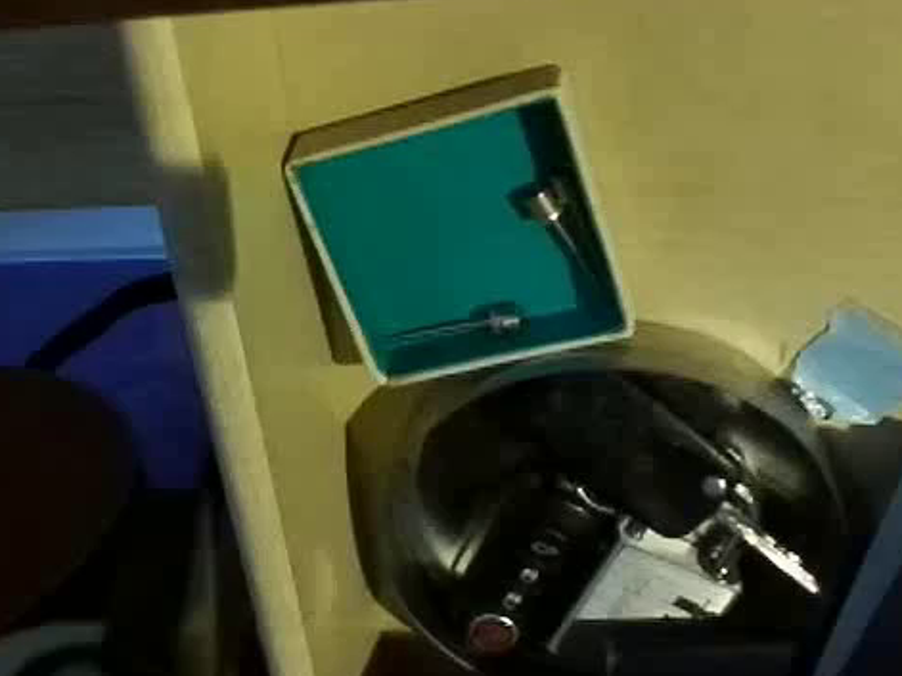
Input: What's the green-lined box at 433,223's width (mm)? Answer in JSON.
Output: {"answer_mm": 74}
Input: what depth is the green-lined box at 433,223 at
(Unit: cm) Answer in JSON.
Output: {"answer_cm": 36.7}
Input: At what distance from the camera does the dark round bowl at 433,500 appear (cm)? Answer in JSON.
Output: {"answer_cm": 42.0}
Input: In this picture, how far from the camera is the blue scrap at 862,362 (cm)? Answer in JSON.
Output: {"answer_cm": 37.2}
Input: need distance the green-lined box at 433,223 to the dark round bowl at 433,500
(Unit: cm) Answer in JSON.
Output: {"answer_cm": 9.4}
